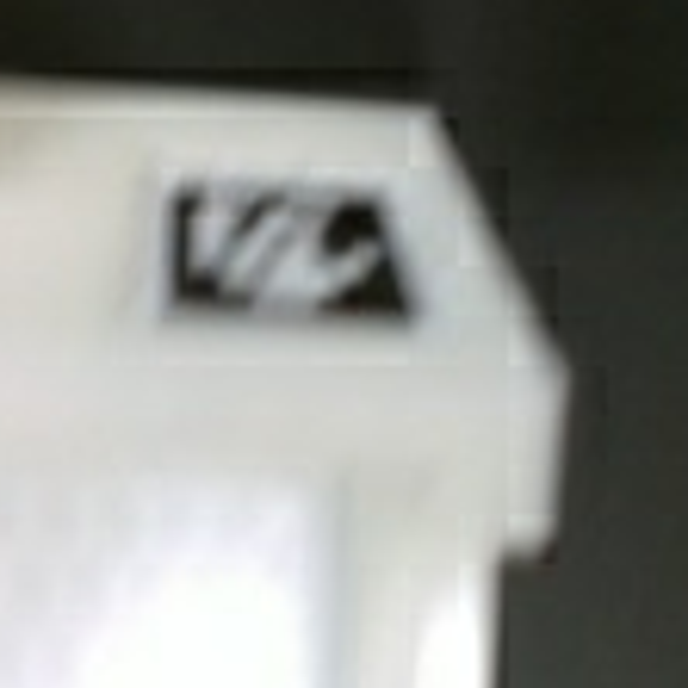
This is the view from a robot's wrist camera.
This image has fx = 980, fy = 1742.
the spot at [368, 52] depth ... 11 cm.
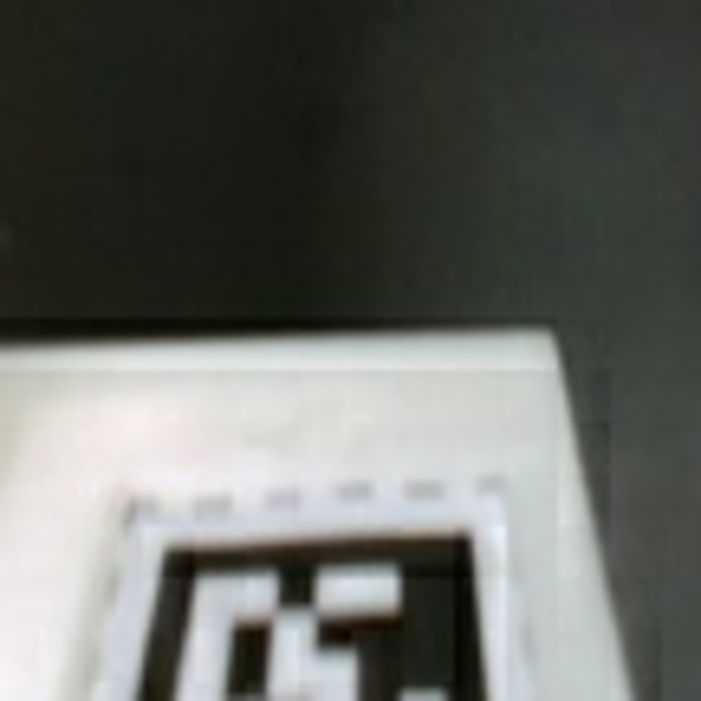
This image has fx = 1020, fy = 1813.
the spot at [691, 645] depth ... 14 cm.
